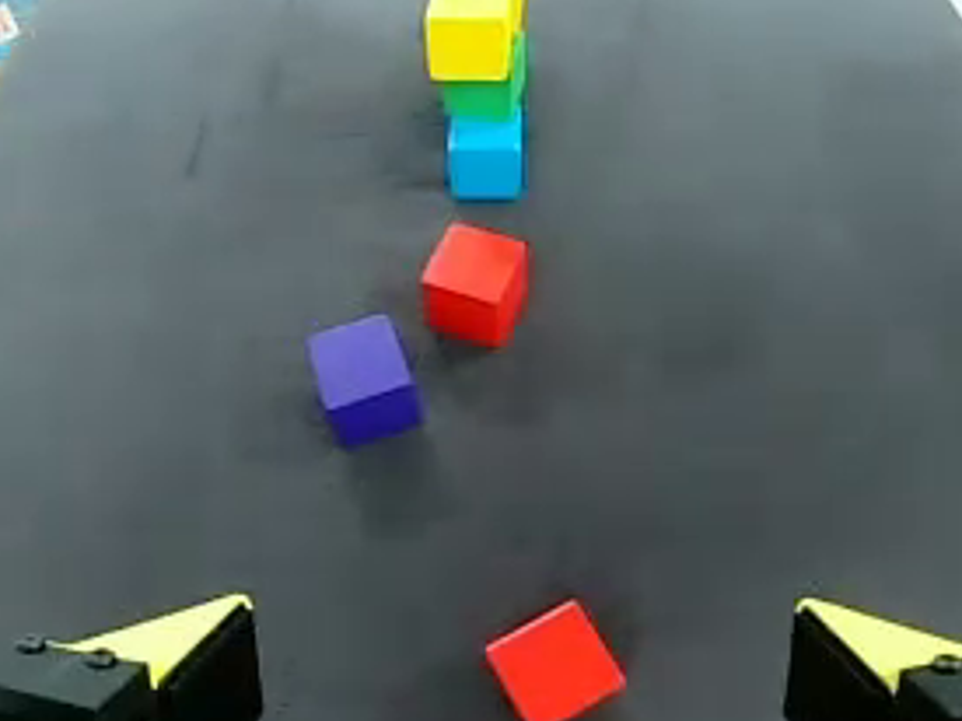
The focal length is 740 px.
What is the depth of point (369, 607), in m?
0.230
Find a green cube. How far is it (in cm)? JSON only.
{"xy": [474, 99], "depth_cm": 29.2}
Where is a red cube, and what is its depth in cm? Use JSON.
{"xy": [474, 274], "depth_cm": 26.4}
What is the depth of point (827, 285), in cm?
30.1
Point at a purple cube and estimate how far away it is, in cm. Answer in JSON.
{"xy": [365, 386], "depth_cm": 24.0}
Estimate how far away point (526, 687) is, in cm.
19.1
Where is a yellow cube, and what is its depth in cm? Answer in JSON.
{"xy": [474, 8], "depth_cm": 25.4}
